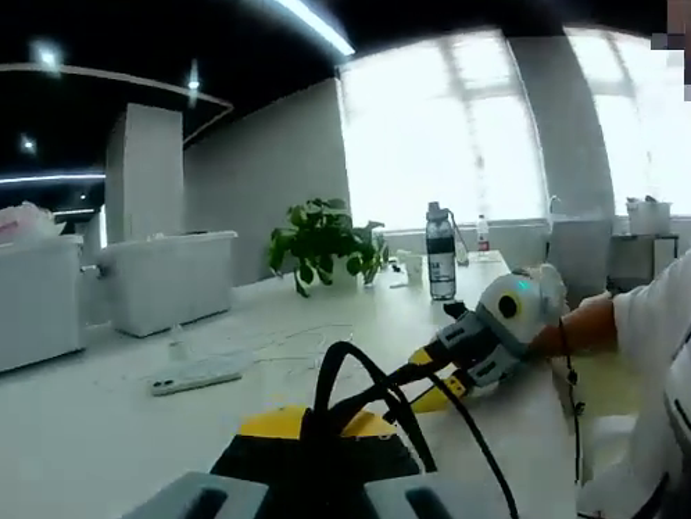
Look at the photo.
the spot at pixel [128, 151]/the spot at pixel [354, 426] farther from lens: spot at pixel [128, 151]
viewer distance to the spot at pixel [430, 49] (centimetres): 215
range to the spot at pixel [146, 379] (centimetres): 37
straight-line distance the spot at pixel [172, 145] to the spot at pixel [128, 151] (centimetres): 55
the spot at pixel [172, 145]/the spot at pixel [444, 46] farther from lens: spot at pixel [172, 145]
